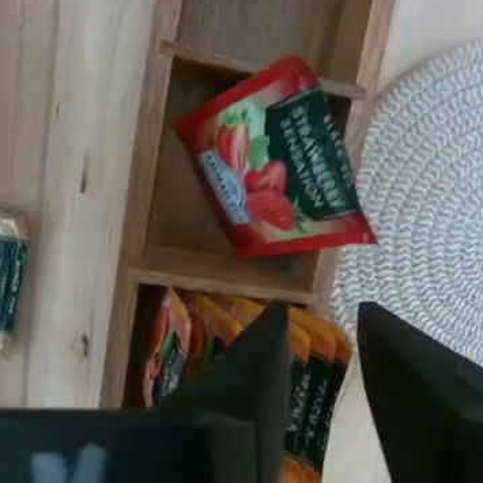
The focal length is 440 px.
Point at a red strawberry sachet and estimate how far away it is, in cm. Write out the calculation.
Pixel: (280, 155)
Endpoints: (237, 83), (313, 250)
Size in pixels = √((313 - 237)² + (250 - 83)²) = 183 px
True size ≈ 6.5 cm
Depth = focal length · true size / size in pixels = 440 · 6.5 / 183 = 15.6 cm
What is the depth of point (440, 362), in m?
0.073
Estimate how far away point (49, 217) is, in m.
0.191
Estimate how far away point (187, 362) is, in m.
0.146
